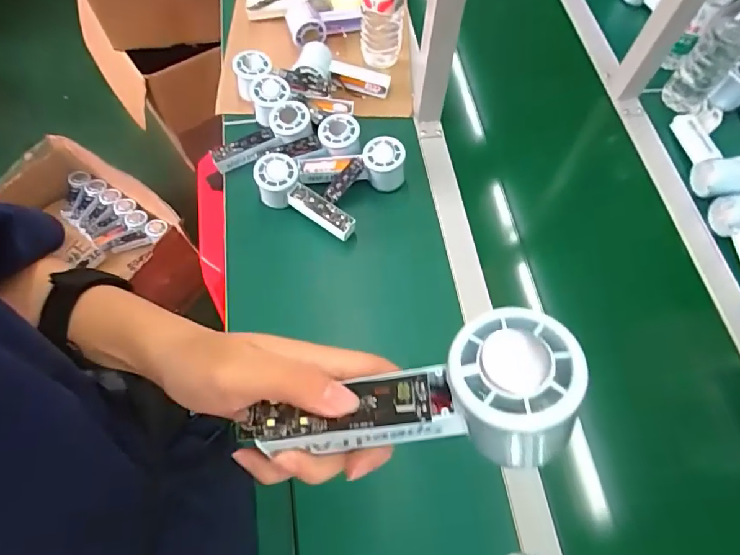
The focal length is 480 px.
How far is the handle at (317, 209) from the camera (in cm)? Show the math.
Endpoints: (291, 191), (353, 233)
True span ~ 10.2 cm
Span in pixels = sqrt((353 - 291)**2 + (233 - 191)**2) = 75 px
Depth = focal length * true span / span in pixels = 480 * 10.2 / 75 = 65.3 cm
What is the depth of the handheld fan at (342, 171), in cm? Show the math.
Endpoints: (300, 178), (405, 159)
True span ~ 15.1 cm
Span in pixels = sqrt((405 - 300)**2 + (178 - 159)**2) = 107 px
Depth = focal length * true span / span in pixels = 480 * 15.1 / 107 = 67.7 cm
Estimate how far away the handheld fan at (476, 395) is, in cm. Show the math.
Endpoints: (253, 406), (576, 423)
True span ~ 15.5 cm
Span in pixels = sqrt((576 - 253)**2 + (423 - 406)**2) = 323 px
Depth = focal length * true span / span in pixels = 480 * 15.5 / 323 = 23.0 cm
